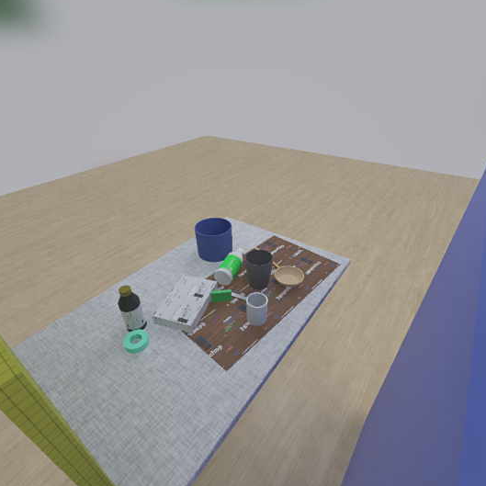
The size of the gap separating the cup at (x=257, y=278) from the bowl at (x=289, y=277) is 15 millimeters.
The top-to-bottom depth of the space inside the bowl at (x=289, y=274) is 22 millimeters.
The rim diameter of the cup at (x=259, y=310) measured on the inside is 52 millimeters.
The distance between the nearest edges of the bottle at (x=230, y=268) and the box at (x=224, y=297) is 52 millimeters.
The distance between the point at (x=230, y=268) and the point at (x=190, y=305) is 181 millimeters.
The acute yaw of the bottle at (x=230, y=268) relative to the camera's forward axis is 22 degrees.
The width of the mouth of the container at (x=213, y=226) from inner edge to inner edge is 131 millimeters.
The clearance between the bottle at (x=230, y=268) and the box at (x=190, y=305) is 23 millimeters.
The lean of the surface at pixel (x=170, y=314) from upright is 89 degrees.
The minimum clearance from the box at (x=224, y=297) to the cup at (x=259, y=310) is 74 millimeters.
